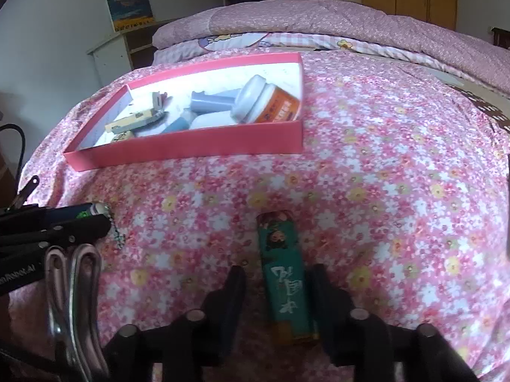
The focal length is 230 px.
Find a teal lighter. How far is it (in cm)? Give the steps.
Location: (284, 279)
Edges: (264, 280), (304, 273)
Size in the image = sqrt((304 - 264)**2 + (280 - 273)**2) = 41 px
Actual size ~ 2.2 cm
Depth = focal length * actual size / size in the image = 230 * 2.2 / 41 = 12.3 cm
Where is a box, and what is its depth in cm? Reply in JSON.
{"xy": [189, 148], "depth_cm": 17.8}
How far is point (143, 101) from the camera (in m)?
0.28
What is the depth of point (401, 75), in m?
0.35
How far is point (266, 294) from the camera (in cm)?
11.6
